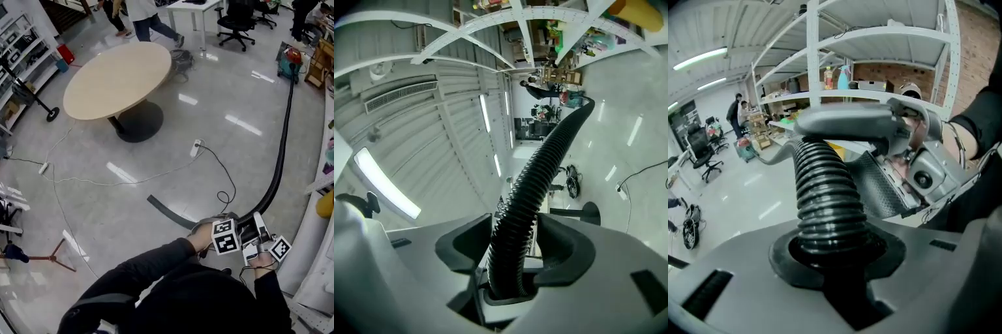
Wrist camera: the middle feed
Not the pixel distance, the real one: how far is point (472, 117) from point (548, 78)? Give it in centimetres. Approximately 242.4 cm
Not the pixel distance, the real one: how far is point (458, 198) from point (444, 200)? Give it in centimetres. Approximately 51.9 cm
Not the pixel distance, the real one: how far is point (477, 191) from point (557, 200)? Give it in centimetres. Approximately 288.7 cm
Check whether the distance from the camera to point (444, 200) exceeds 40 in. Yes
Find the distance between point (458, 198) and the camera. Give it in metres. Approximately 2.740 m
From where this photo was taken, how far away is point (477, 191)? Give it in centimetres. Approximately 364.1 cm
